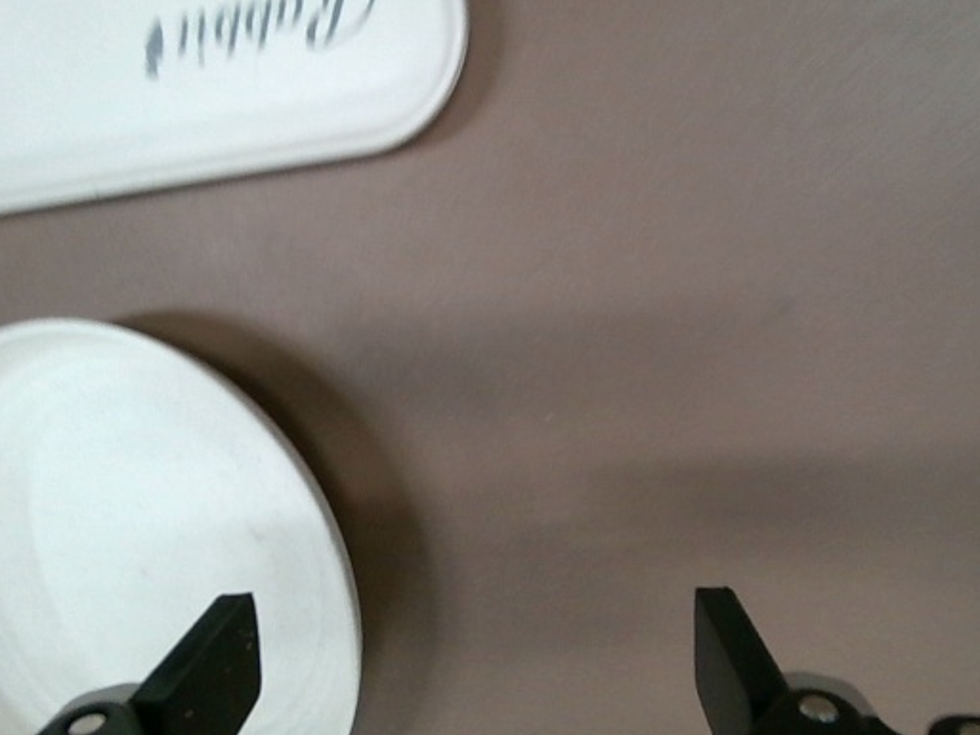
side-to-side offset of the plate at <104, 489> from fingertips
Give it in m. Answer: 0.145 left
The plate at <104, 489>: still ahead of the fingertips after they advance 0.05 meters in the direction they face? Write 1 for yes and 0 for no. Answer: 1
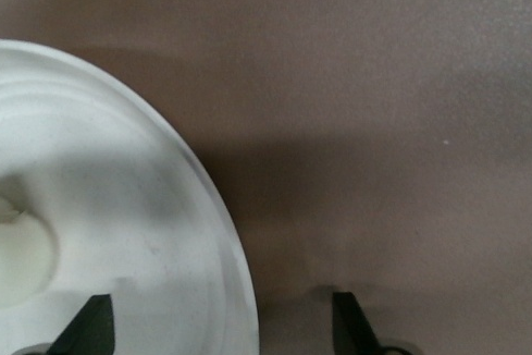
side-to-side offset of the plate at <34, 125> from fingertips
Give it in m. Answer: 0.079 left
